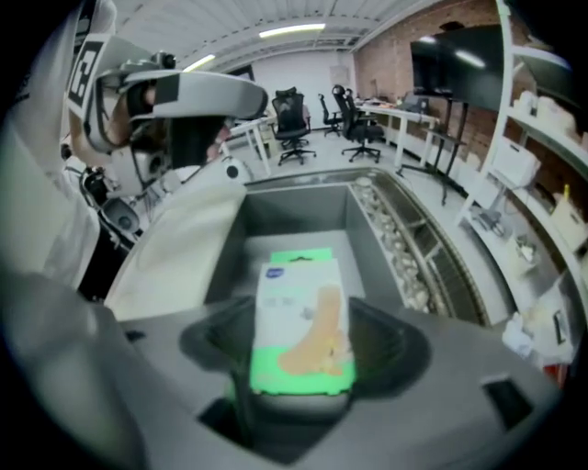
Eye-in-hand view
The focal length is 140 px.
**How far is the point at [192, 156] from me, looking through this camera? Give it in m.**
Close to 0.108 metres.

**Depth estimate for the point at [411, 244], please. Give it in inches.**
Around 6.2 inches.

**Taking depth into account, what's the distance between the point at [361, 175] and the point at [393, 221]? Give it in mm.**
It's about 141 millimetres.

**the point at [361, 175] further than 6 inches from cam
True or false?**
True.

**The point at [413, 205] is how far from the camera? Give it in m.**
It's roughly 0.187 metres from the lens.

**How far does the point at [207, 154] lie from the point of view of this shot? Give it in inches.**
Somewhere near 4.6 inches.

